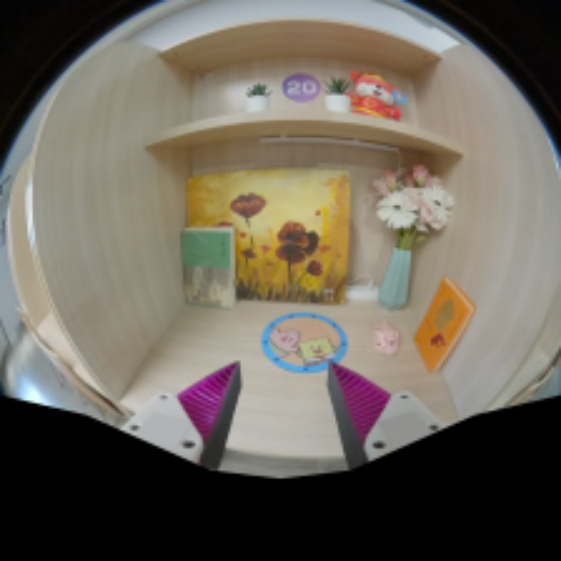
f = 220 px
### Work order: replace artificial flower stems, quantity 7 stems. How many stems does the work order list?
The work order lists 7 stems.

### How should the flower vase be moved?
Grip the vase gently, keeping it upright

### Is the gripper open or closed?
Open

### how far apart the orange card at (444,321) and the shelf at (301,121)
51.6 centimeters

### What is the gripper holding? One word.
Nothing

